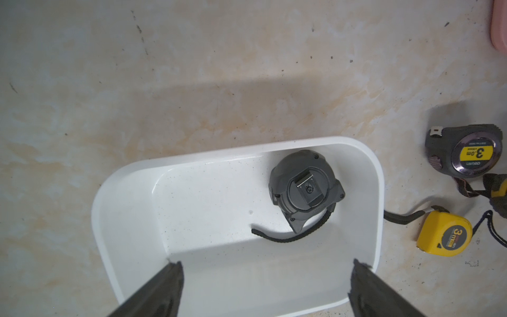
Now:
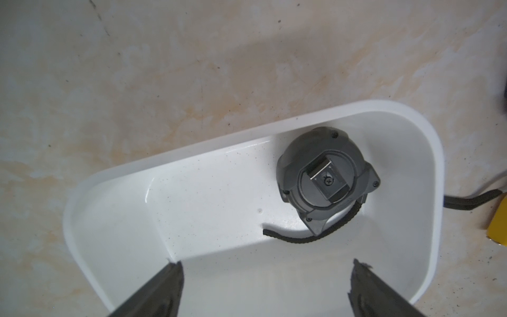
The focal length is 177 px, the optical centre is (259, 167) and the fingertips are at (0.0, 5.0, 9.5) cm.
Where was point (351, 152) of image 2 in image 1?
[326, 170]
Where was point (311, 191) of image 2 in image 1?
[296, 197]
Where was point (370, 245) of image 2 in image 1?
[336, 248]
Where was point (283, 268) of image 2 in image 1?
[266, 265]
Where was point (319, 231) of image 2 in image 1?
[298, 230]
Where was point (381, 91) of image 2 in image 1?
[348, 130]
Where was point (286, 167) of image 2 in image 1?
[279, 176]
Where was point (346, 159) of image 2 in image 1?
[323, 174]
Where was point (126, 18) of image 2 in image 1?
[165, 45]
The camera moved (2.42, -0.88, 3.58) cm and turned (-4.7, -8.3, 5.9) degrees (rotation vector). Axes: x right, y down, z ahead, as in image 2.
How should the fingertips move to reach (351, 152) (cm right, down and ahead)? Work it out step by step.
Same point in image 1: (326, 170)
Lens distortion: small
With the camera's turn undone = (326, 170) rotated by (4.7, 8.3, -5.9) degrees = (357, 146)
Disparity in x = 357 - 351 = 6 px, too small to triangulate
Estimated depth ≈ 12.4 cm
Right of the camera = (x - centre x) × depth / focal length = (351 - 259) × 12.4 / 177 = 6.4 cm
Down from the camera = (y - centre y) × depth / focal length = (152 - 167) × 12.4 / 177 = -1.1 cm
From the fingertips = (right, down, depth) - fingertips = (6.4, -1.1, 12.4) - (0.0, 5.0, 9.5) = (6.4, -6.1, 2.9) cm
If I closed now, would that point be between the fingertips? no
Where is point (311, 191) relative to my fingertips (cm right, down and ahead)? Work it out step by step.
Same point in image 1: (296, 197)
Lens distortion: small
With the camera's turn undone = (296, 197) rotated by (4.7, 8.3, -5.9) degrees = (326, 178)
Disparity in x = 326 - 311 = 15 px
Pixels from centre = 326 - 259 = 67 px
Depth = (focal length × move right - pixels from centre × move ahead) / disparity = (177 × 2.42 - 67 × 3.58) / 15 = (428.34 - 239.86) / 15 = 188.48 / 15 = 12.6 cm
Right of the camera = (x - centre x) × depth / focal length = (311 - 259) × 12.6 / 177 = 3.7 cm
Down from the camera = (y - centre y) × depth / focal length = (191 - 167) × 12.6 / 177 = 1.7 cm
From the fingertips = (right, down, depth) - fingertips = (3.7, 1.7, 12.6) - (0.0, 5.0, 9.5) = (3.7, -3.3, 3.1) cm
If I closed now, would that point be between the fingertips? no
